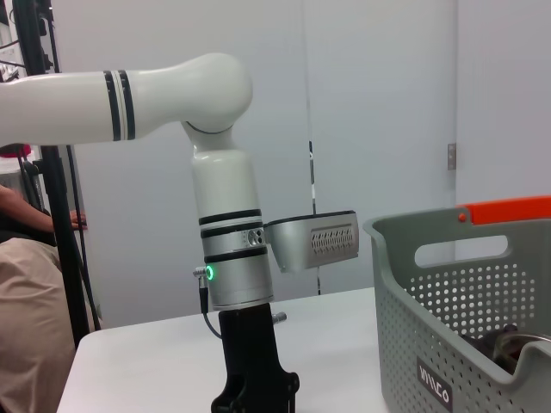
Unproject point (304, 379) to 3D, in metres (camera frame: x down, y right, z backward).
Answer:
(0.202, 0.028, -0.620)

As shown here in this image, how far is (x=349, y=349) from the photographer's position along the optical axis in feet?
2.227

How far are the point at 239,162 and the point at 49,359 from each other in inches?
39.26

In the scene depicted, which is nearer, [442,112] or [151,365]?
[151,365]

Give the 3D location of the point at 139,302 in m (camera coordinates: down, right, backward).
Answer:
(0.164, -0.248, -0.916)

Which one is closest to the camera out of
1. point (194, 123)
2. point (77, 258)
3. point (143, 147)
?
point (194, 123)

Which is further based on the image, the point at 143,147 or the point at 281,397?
the point at 143,147

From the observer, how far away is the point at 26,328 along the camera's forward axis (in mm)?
1210

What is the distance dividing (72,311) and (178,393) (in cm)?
62.1

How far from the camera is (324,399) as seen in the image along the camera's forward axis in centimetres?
57.7

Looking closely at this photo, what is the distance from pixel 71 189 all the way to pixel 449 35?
32.34 inches

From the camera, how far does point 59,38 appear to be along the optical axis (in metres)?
0.801

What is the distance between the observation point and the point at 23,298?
1.226 m

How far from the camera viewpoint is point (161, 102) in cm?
43.4

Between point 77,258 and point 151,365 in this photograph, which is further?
point 77,258

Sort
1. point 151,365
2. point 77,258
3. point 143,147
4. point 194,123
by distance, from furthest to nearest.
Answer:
point 77,258
point 143,147
point 151,365
point 194,123

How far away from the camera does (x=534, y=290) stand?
2.007 ft

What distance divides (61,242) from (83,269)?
90 millimetres

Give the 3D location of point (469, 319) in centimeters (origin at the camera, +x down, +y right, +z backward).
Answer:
(12.9, 21.9, -60.9)

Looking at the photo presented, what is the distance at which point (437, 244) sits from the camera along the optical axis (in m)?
0.954

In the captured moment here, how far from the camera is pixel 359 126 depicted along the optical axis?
0.880 m

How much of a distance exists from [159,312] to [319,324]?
1.049ft

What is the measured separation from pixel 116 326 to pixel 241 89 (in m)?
0.616
